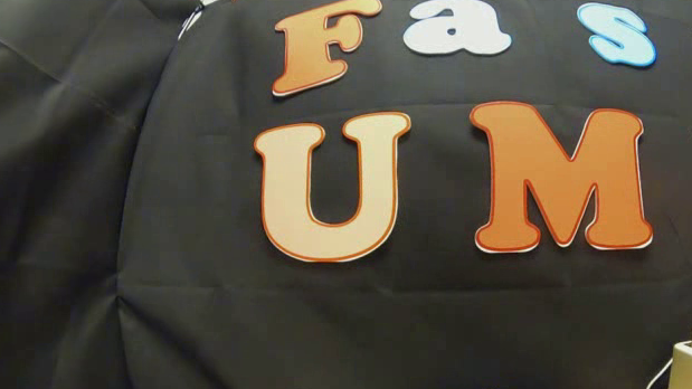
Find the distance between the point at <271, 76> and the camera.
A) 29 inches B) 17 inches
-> A
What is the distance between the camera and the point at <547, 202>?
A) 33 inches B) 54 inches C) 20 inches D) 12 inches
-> C
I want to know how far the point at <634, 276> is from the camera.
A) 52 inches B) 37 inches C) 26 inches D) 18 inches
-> D
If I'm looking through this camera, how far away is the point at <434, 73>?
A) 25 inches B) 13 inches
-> A
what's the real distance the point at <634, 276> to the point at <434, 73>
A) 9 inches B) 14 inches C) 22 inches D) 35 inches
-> C
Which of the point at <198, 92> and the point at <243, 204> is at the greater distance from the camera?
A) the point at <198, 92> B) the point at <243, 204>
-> A
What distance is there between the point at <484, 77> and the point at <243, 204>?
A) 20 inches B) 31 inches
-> A
